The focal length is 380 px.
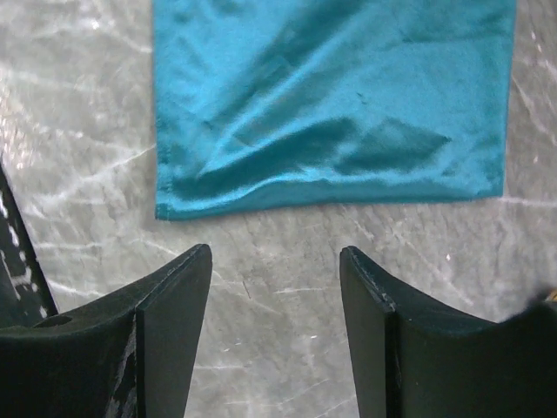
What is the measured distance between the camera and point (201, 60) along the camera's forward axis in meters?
0.213

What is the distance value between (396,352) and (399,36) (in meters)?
0.228

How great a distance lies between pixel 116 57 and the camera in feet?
0.665

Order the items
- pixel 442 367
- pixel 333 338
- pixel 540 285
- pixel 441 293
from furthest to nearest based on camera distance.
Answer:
1. pixel 540 285
2. pixel 441 293
3. pixel 333 338
4. pixel 442 367

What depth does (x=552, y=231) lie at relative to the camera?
11.89 inches

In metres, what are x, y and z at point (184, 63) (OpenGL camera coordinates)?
(-0.052, 0.081, -0.210)

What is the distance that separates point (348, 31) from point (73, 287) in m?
0.219

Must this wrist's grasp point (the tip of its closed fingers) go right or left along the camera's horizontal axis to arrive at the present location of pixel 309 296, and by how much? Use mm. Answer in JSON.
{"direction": "right", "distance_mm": 22}

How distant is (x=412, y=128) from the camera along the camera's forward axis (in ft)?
0.820

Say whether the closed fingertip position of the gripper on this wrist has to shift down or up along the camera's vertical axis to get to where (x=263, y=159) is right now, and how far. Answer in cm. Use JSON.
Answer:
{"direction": "up", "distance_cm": 4.6}

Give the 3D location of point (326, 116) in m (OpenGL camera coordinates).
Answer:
(0.030, 0.057, -0.233)

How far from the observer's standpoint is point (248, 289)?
0.236m

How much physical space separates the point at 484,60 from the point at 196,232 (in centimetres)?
22.6

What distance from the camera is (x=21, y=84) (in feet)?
0.632

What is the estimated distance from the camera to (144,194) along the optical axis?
0.214m

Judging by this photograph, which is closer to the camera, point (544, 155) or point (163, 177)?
point (163, 177)

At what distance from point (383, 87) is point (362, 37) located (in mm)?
34

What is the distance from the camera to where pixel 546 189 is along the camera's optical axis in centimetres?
29.5

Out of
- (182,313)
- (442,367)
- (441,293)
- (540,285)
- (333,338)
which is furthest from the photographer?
(540,285)

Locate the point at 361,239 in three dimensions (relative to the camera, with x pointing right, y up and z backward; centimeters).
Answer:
(5.6, -2.0, -25.4)

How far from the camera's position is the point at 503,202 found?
28.5 cm

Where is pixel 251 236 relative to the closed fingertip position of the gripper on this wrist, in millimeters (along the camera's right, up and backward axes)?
(-15, 1, -84)

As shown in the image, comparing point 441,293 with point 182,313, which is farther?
point 441,293

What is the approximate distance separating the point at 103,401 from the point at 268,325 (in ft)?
0.602

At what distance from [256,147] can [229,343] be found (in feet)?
0.399

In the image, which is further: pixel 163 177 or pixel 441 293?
pixel 441 293

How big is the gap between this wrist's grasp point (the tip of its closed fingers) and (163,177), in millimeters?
82
